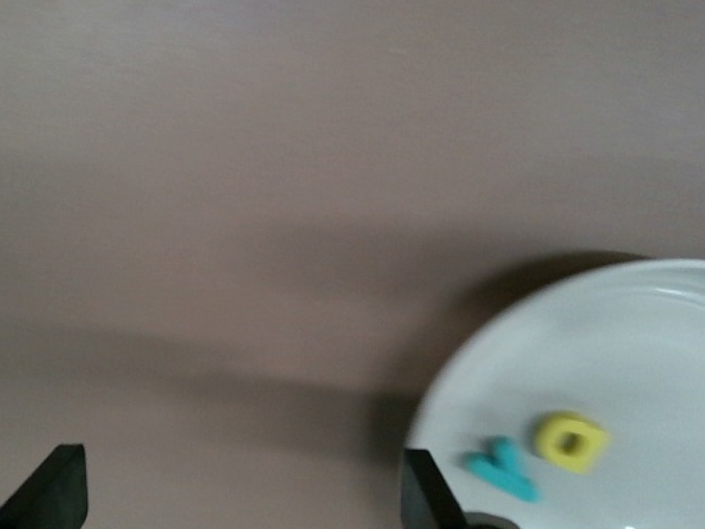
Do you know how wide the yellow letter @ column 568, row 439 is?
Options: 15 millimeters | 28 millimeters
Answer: 28 millimeters
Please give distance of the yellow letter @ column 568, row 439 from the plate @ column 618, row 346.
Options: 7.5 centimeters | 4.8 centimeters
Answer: 4.8 centimeters
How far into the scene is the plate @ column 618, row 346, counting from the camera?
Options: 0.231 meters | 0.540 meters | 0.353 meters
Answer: 0.231 meters
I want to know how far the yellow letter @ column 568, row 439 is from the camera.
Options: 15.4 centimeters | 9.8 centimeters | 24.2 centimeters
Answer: 24.2 centimeters
